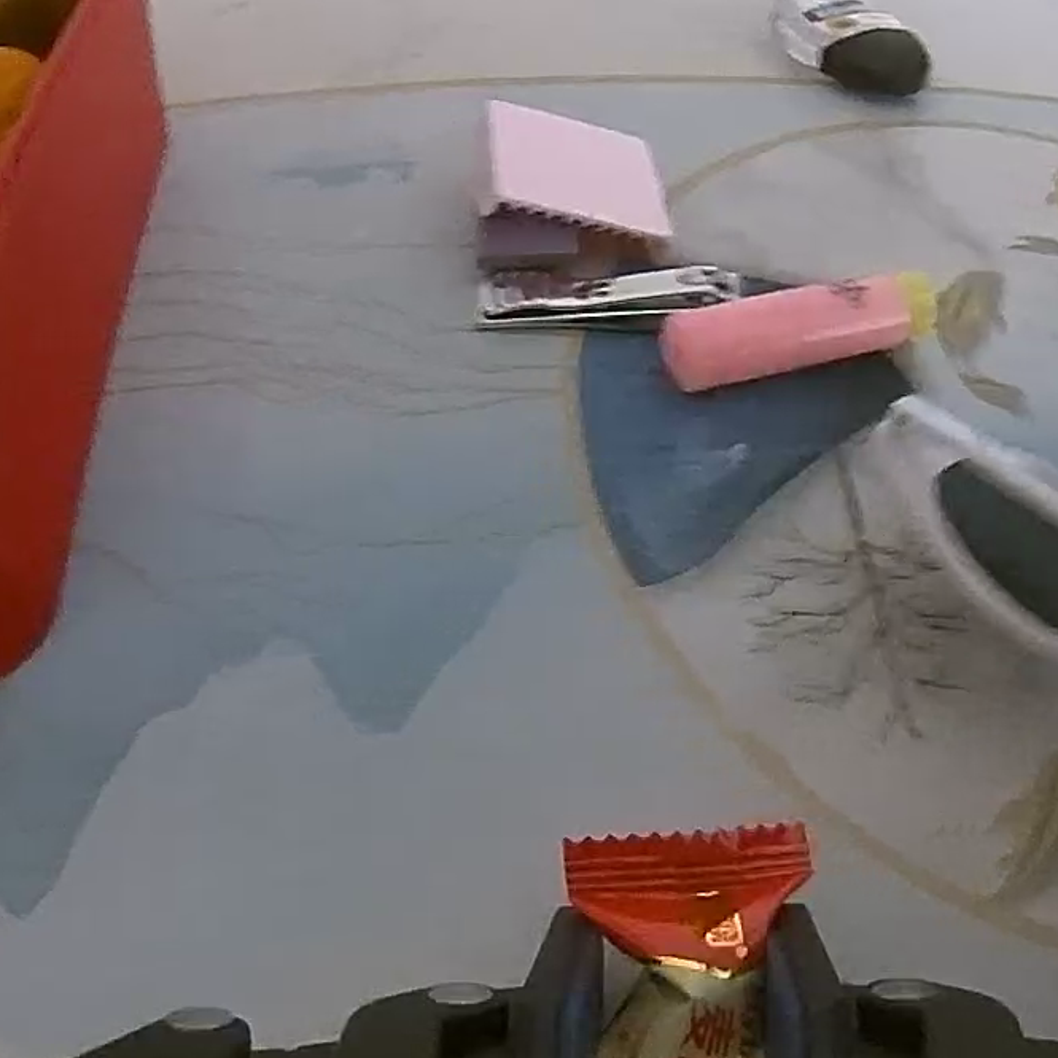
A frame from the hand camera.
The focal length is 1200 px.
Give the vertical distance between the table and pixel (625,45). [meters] 0.000 meters.
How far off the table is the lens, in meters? 0.169 meters.
